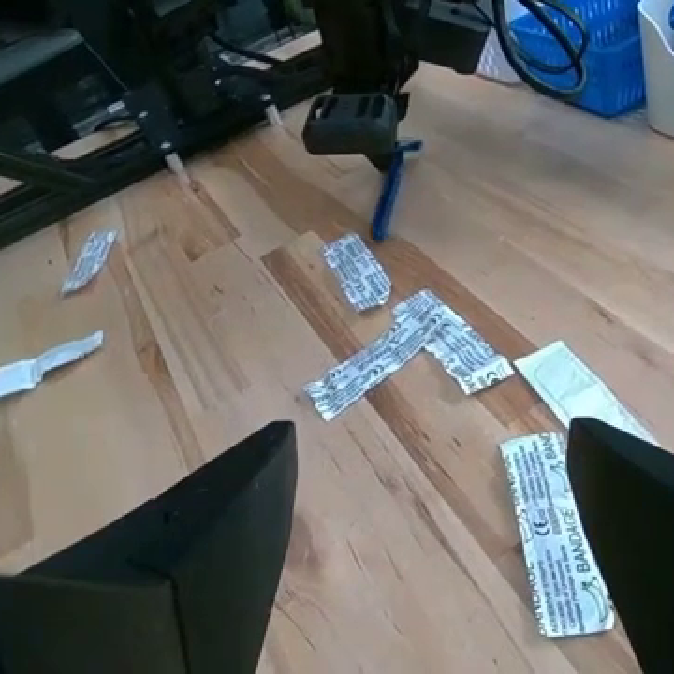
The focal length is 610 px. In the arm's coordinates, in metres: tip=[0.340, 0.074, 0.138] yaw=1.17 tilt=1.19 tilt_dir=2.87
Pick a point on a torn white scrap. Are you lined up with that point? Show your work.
Torn white scrap: pixel (570, 596)
Spot straight below the gripper: below the picture
Error right in the picture ≈ 0.014 m
Error up in the picture ≈ 0.030 m
Picture right, in the arm's axes = (cos(yaw), sin(yaw)) = (cos(1.17), sin(1.17)) = (0.390, 0.921)
Picture up, in the arm's axes = (-sin(yaw), cos(yaw)) = (-0.921, 0.390)
Move = error right · picture right + error up · picture up = 0.014 · (0.390, 0.921) + 0.030 · (-0.921, 0.390) = (-0.022, 0.025) m
Target = tip + move = (0.340, 0.074) + (-0.022, 0.025) = (0.318, 0.099) m
Distance to move = √((-0.022)² + 0.025²) = 0.033 m
Lined up (within 0.02 m)? 0.033 ≥ 0.02, so no
